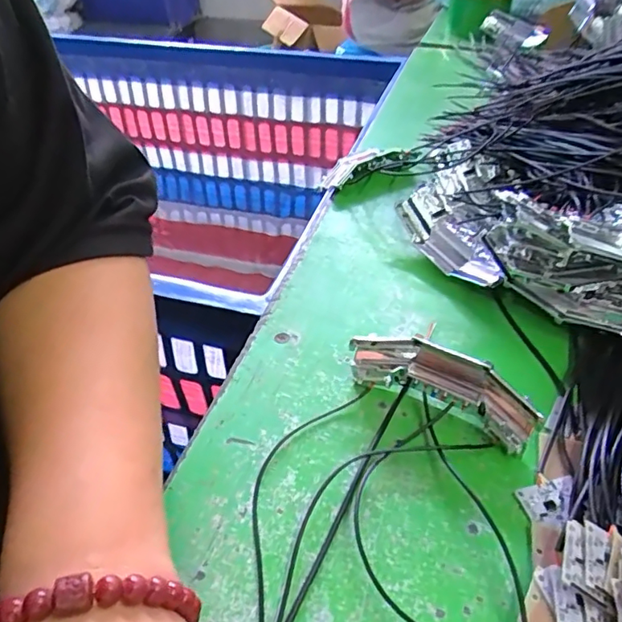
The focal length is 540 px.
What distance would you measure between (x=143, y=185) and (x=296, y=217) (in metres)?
0.780

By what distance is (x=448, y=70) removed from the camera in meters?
0.710

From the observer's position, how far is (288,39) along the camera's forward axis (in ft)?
8.141

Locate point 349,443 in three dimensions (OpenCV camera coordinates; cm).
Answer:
(1.9, 6.7, 27.7)

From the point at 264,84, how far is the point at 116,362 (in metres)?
0.817

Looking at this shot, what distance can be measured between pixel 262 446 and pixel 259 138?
825mm

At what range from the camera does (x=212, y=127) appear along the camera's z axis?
3.307 ft

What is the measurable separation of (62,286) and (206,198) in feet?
2.979

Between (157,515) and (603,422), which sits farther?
(603,422)

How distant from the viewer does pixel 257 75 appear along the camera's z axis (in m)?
0.939

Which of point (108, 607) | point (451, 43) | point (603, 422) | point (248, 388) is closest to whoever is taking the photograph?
point (108, 607)

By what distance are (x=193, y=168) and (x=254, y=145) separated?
148 mm

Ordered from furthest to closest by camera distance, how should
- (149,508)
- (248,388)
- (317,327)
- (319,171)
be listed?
(319,171)
(317,327)
(248,388)
(149,508)

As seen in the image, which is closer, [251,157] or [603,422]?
[603,422]

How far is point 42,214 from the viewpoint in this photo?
0.768 ft

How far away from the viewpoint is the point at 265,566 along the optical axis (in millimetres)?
230

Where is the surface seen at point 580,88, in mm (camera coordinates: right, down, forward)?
(206, -170, 416)

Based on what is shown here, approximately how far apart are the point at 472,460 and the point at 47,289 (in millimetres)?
213

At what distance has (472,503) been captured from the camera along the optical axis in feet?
0.815

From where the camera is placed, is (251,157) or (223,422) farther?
(251,157)

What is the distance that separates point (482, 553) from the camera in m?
0.233

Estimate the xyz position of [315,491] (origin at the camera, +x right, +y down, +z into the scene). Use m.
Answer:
(0.002, 0.085, 0.257)

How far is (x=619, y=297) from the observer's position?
0.320 meters
